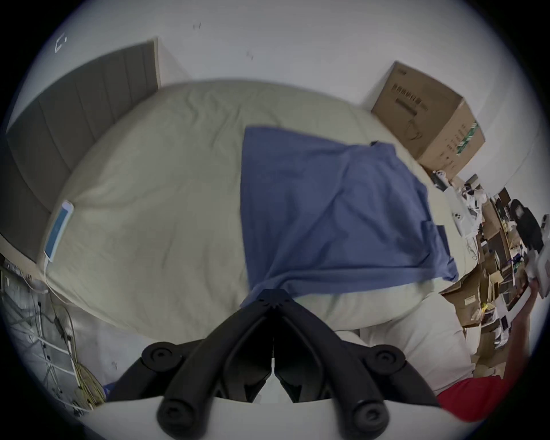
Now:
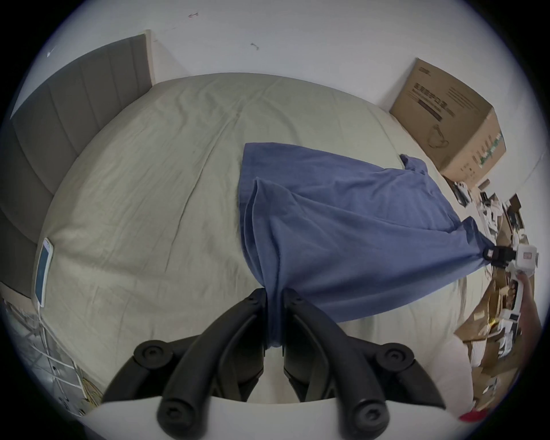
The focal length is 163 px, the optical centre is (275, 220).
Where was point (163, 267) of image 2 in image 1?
[187, 204]
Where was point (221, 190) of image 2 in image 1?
[230, 159]
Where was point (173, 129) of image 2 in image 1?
[187, 121]
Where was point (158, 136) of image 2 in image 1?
[175, 126]
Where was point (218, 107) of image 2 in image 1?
[222, 107]
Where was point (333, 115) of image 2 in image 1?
[315, 114]
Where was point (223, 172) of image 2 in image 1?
[230, 149]
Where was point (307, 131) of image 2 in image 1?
[292, 125]
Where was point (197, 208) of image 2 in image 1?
[213, 169]
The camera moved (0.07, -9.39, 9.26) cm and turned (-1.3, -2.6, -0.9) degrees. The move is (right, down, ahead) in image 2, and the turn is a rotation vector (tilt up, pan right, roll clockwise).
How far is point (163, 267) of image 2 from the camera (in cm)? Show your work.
Same point in image 1: (187, 204)
Lens distortion: too large to triangulate
Depth ≈ 16.7 cm
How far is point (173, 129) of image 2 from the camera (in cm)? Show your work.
Same point in image 1: (187, 121)
Lens distortion: too large to triangulate
Depth ≈ 29.7 cm
